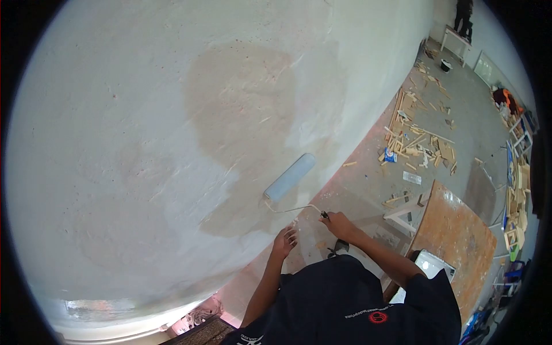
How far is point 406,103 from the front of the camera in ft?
5.224

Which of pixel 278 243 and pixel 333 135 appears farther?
pixel 333 135

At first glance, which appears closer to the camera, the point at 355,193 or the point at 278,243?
the point at 278,243

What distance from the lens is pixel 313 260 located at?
1.310 meters

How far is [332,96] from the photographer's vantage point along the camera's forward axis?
0.553 meters

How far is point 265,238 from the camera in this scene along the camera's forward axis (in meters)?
1.115

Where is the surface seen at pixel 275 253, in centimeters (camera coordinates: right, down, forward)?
(0.3, 26.7, 54.8)

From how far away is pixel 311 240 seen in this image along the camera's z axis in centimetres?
137.9

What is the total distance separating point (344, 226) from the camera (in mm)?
457

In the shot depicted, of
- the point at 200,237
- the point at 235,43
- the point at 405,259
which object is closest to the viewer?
the point at 235,43

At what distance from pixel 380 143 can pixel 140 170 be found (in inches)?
72.32

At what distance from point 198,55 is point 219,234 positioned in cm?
56.8

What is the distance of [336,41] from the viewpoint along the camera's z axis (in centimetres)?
37.2

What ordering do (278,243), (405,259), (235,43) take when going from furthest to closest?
(278,243)
(405,259)
(235,43)

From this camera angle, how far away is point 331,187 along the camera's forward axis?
148.4 cm

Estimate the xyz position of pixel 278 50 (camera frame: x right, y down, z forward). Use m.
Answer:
(0.007, -0.238, 0.280)

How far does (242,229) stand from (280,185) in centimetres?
26.6

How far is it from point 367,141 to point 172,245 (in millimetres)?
1729

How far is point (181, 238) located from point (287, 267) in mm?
1106

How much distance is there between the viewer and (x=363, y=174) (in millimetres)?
1475

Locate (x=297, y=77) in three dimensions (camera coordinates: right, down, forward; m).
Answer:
(0.051, -0.226, 0.366)

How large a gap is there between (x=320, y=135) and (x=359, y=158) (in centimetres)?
103.6

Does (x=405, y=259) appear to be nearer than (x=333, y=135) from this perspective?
Yes
